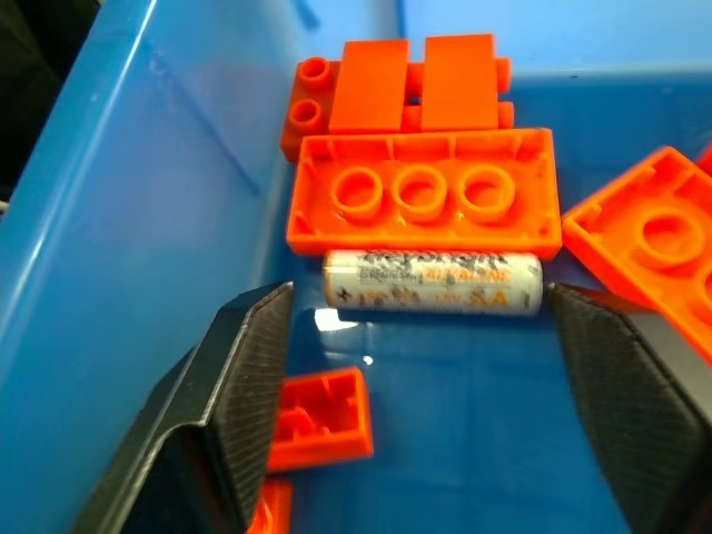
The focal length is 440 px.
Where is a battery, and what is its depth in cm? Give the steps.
Location: (431, 280)
Opposite edges: (322, 281), (541, 285)
Size in pixels = sqrt((541 - 322)^2 + (285 - 281)^2) = 219 px
True size ≈ 5.2 cm
Distance from the camera = focal length * true size / size in pixels = 440 * 5.2 / 219 = 10.4 cm
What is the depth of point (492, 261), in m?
0.102
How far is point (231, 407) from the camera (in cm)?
6.5
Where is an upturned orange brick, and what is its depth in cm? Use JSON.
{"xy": [422, 206], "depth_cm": 11.1}
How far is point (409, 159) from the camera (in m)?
0.116
